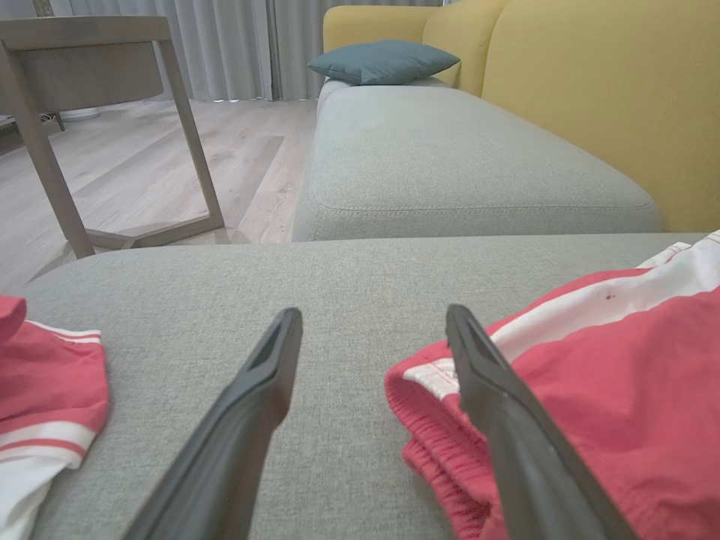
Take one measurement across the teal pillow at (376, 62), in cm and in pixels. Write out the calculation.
Actual size ≈ 63.9 cm
Edge pixels: (310, 62), (457, 62)
Size in pixels = 457 − 310 = 147 px
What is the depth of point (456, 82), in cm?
162.5
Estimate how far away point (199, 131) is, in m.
2.29
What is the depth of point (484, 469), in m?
0.12
